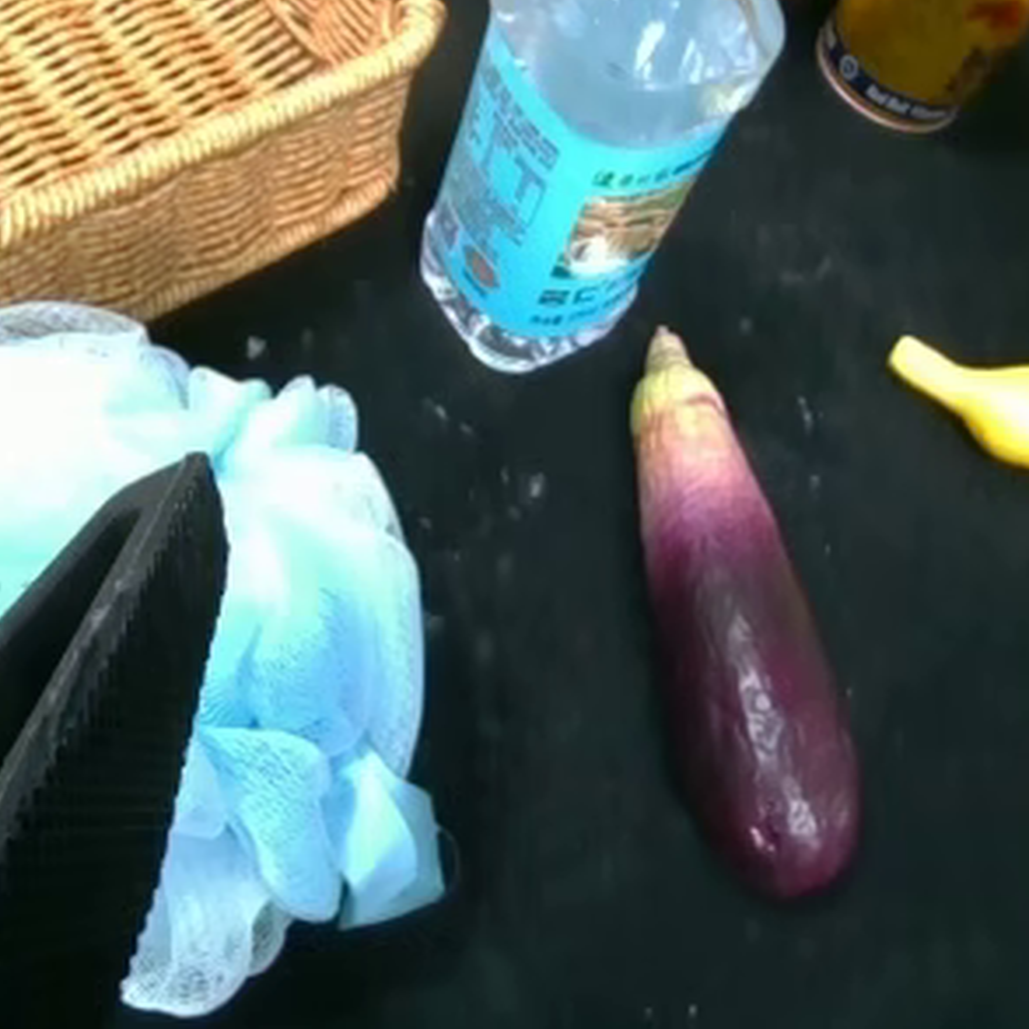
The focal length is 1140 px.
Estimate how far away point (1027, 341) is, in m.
0.41
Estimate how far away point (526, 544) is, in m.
0.33
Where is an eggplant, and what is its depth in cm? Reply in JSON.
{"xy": [761, 740], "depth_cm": 28.4}
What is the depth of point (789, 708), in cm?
28.6
